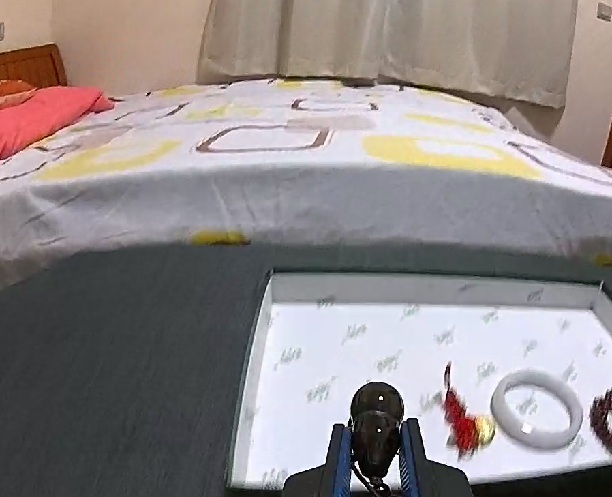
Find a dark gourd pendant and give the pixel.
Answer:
(376, 422)

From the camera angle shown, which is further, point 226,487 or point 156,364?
point 156,364

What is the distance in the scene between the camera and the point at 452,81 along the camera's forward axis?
166.8cm

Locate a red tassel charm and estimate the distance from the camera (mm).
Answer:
(463, 425), 230 mm

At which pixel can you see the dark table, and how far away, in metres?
[31, 422], 0.249 metres

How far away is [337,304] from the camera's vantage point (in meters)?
0.364

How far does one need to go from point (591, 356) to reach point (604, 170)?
24.35 inches

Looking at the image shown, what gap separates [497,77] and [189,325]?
5.919 feet

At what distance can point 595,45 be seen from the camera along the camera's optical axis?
5.067 ft

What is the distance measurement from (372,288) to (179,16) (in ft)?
6.205

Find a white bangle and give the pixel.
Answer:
[536, 412]

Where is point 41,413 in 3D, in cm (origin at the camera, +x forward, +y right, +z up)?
(25.7, -21.1, -11.1)

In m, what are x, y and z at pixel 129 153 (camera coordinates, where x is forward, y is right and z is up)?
(0.684, -0.313, 0.178)

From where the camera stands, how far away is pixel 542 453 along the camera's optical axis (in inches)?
8.27

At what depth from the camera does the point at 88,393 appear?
0.278 metres

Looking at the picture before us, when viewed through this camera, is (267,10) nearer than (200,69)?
Yes

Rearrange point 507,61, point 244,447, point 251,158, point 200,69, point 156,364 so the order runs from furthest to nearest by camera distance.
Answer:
point 200,69
point 507,61
point 251,158
point 156,364
point 244,447

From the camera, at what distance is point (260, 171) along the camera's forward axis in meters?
0.539

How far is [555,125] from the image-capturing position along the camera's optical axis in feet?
5.798

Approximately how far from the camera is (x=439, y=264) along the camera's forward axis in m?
0.472

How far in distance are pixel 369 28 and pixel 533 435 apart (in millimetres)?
1749
